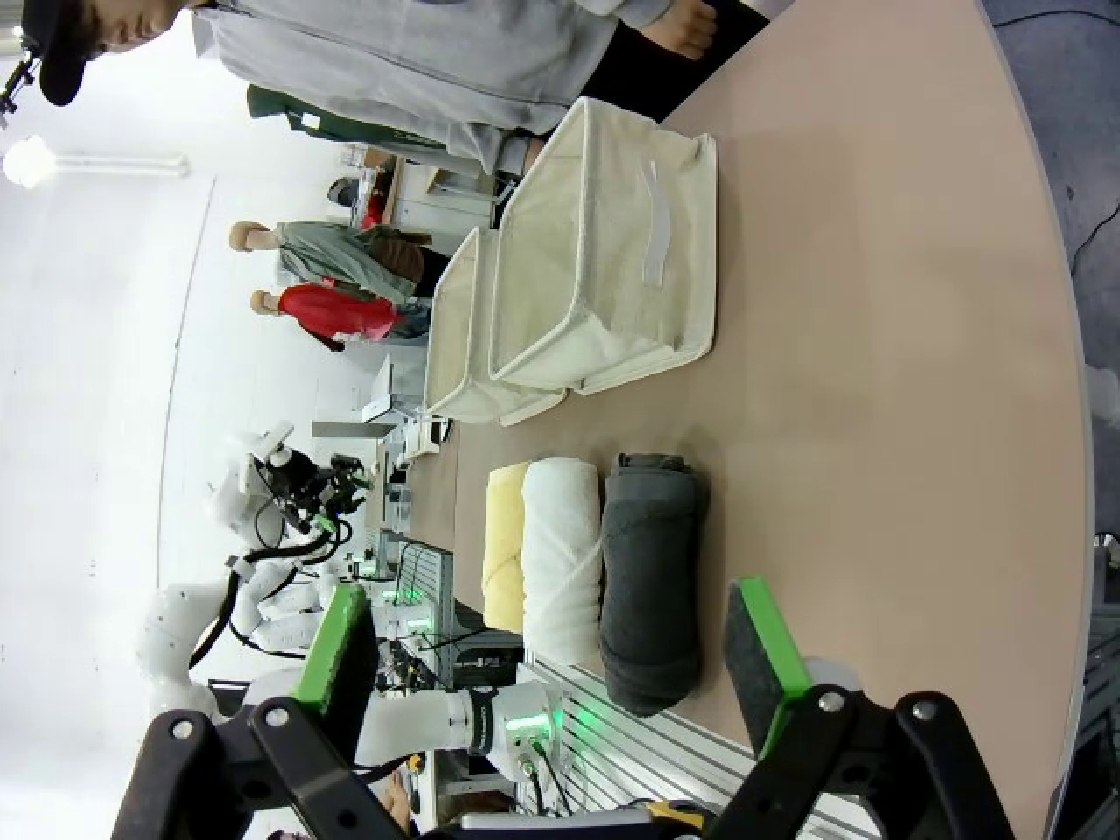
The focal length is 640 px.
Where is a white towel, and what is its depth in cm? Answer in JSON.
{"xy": [562, 550], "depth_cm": 64.0}
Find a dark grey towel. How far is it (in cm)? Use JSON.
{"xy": [655, 497], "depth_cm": 48.6}
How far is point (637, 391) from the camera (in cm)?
64.6
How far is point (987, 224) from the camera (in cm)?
28.3
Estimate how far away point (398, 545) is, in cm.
316.9
